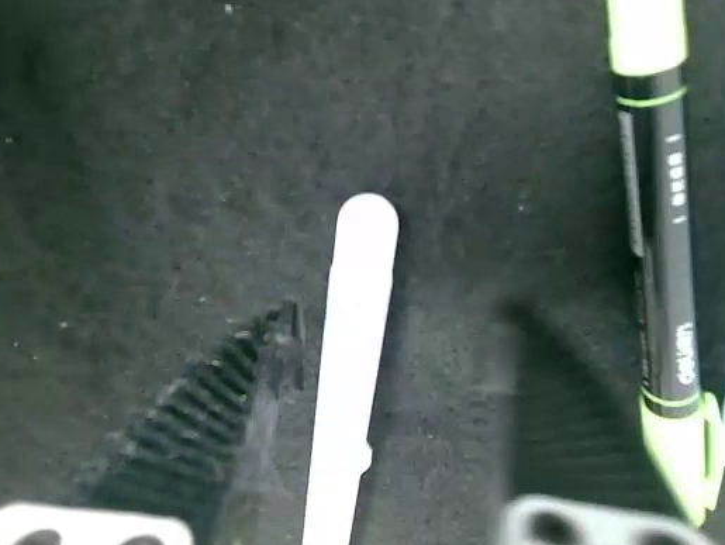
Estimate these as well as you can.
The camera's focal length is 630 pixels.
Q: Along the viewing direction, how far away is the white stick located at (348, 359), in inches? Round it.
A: 5 inches
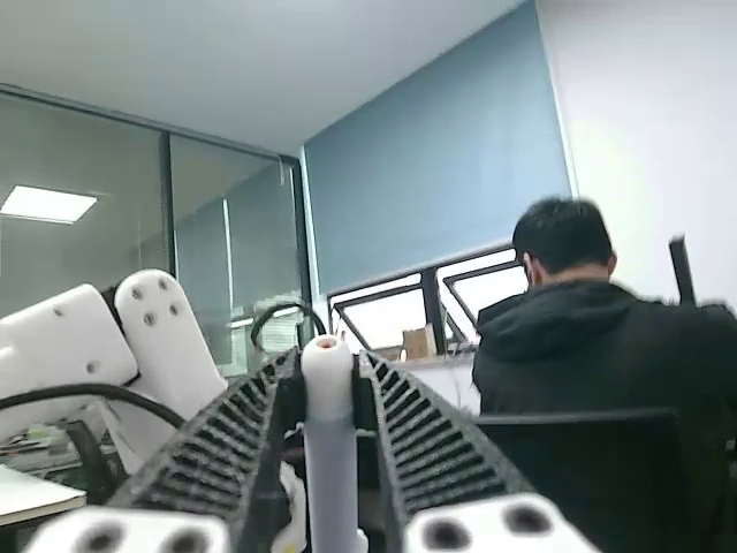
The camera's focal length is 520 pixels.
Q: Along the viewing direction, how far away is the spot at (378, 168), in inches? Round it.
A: 122 inches
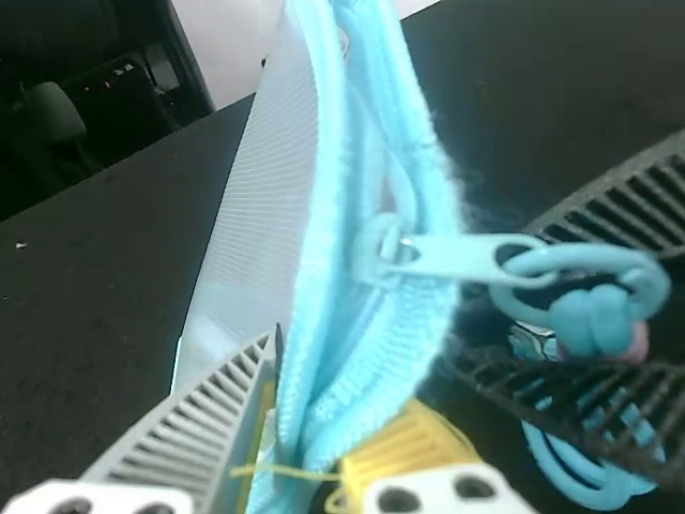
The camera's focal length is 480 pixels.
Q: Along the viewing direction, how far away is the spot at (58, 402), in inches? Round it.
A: 12 inches
